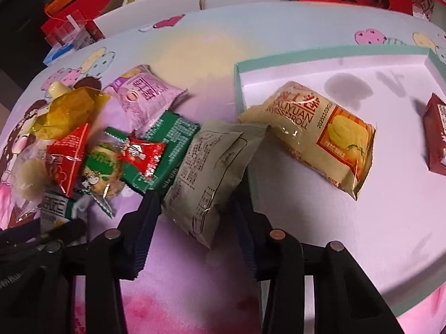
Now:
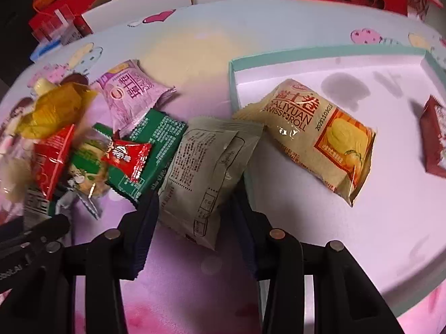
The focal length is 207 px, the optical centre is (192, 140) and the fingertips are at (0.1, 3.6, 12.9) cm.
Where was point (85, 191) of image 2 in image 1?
[99, 192]
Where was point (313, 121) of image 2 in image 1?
[314, 119]
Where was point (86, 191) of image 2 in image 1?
[100, 192]
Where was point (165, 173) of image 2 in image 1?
[176, 171]
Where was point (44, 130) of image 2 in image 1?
[58, 131]
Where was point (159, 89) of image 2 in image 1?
[173, 91]
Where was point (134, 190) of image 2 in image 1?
[147, 186]
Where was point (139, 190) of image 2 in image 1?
[152, 186]
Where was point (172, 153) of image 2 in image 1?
[184, 153]
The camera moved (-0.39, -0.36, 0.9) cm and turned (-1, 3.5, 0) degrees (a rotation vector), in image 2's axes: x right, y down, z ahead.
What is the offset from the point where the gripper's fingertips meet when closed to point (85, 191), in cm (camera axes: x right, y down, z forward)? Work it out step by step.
Same point in image 1: (99, 192)
Lens distortion: too large to triangulate
Depth by eye ≈ 15.7 cm
Right of the camera ≈ -9.2 cm
Down from the camera ≈ 4.4 cm
Offset = (right, down, depth) − fingertips = (-9.2, 4.4, 15.7) − (0.1, 3.6, 12.9) = (-9.3, 0.8, 2.8) cm
Between the fingers? no
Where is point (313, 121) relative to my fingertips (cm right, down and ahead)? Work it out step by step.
Same point in image 1: (314, 119)
Lens distortion: large, but it mostly cancels out here
Corrected for the turn = (314, 119) rotated by (1, -3.5, 0) degrees = (298, 116)
Disparity in x = 298 − 313 = -15 px
Pixels from centre = 298 − 192 = 106 px
Depth = (focal length × move right − pixels from centre × move ahead) / disparity = (207 × (-0.39) − 106 × 0.9) / (-15) = (-80.73 − 95.4) / (-15) = -176.13 / (-15) = 11.7 cm
Right of the camera ≈ 7.8 cm
Down from the camera ≈ -1.3 cm
Offset = (right, down, depth) − fingertips = (7.8, -1.3, 11.7) − (0.1, 3.6, 12.9) = (7.7, -4.9, -1.2) cm
Between the fingers? no
